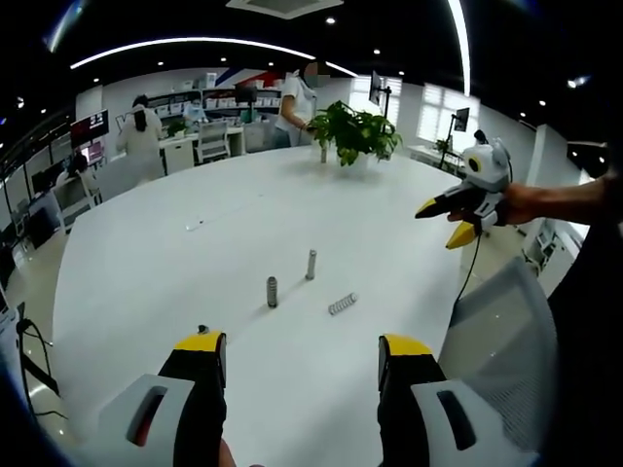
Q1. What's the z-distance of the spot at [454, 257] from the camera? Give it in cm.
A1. 43.6 cm

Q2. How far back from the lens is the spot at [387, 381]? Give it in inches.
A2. 2.8 in

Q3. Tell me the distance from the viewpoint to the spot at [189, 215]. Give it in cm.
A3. 50.5 cm

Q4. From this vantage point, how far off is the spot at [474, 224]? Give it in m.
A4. 0.208 m

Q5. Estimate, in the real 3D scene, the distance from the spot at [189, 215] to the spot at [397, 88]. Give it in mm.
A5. 6277 mm

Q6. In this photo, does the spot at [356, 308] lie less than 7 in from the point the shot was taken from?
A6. no

